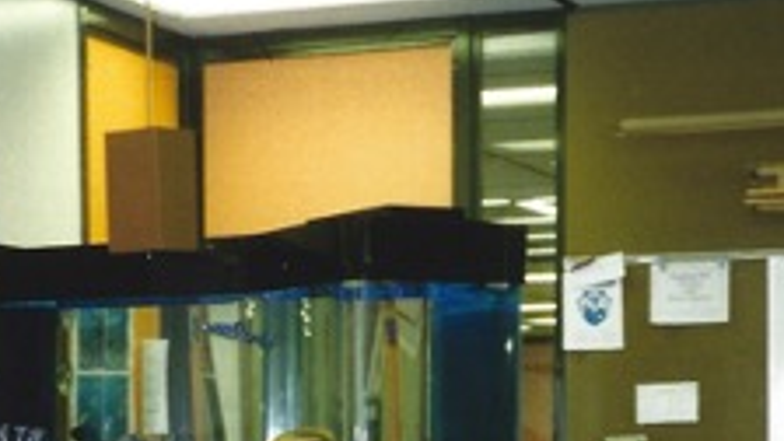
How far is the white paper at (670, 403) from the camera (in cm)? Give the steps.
Edges: (633, 403), (700, 403)
Actual size: about 25.7 cm
Apparent size = 700 - 633 = 67 px
Focal length: about 2430 px
Distance = focal length * actual size / apparent size = 2430 * 25.7 / 67 = 932.1 cm
